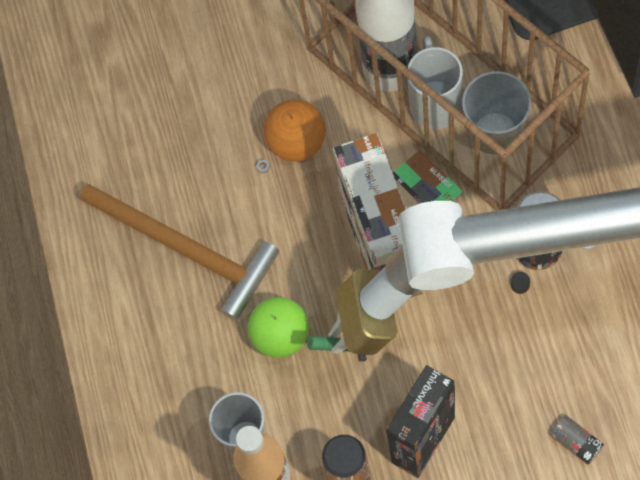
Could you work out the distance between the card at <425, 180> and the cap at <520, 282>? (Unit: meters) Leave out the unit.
0.20
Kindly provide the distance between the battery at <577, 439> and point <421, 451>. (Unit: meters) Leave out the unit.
0.21
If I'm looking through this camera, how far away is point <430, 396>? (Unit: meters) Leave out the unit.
2.06
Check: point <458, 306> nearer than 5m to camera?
yes
